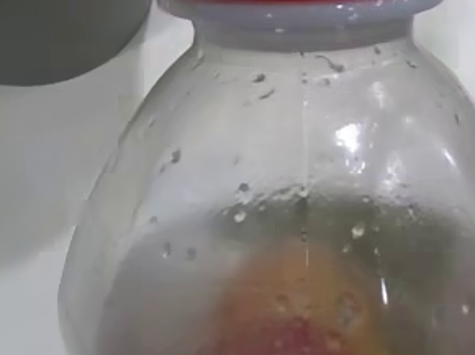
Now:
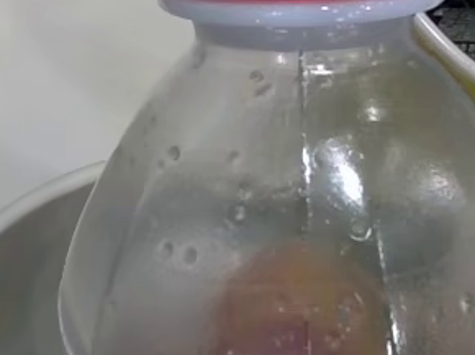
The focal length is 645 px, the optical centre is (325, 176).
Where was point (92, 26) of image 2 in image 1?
out of view
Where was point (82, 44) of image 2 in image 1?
out of view
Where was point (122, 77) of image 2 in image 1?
out of view
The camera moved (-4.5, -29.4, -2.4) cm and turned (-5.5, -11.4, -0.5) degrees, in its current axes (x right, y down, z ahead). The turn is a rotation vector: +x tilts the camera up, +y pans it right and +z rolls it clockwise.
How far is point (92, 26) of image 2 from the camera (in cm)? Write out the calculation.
Same point in image 1: out of view, so can't triangulate
Estimated depth ≈ 45.1 cm
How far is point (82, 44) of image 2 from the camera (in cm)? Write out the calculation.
Same point in image 1: out of view, so can't triangulate
Estimated depth ≈ 44.8 cm
